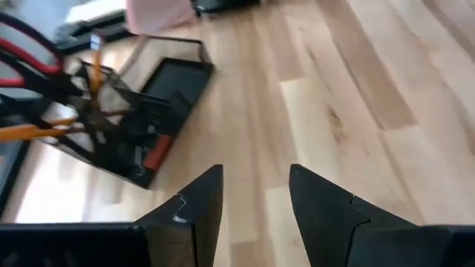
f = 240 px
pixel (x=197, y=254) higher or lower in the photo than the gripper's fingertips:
lower
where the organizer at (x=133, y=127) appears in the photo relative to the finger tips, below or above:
above
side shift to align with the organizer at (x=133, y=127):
15 centimeters to the left
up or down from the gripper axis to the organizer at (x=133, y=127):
down
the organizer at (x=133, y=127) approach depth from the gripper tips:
21 centimeters
